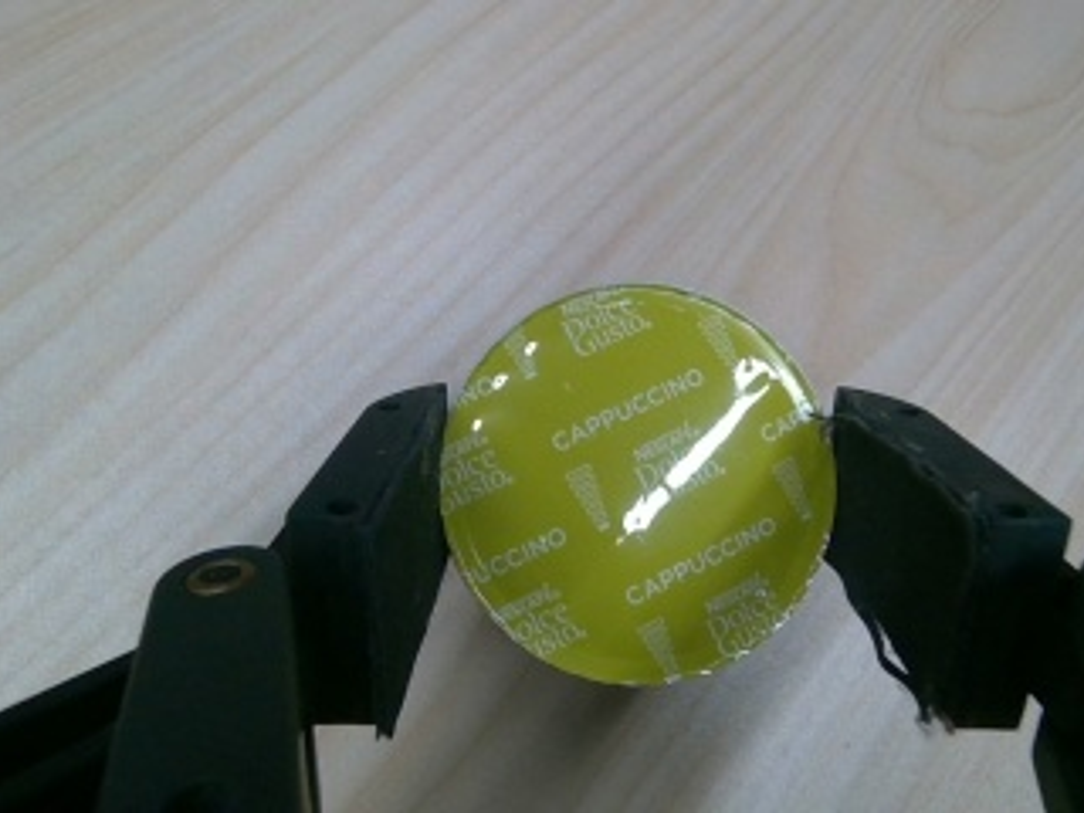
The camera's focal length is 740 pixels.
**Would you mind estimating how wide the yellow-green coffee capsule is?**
5 centimeters

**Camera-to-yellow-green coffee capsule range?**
8 centimeters

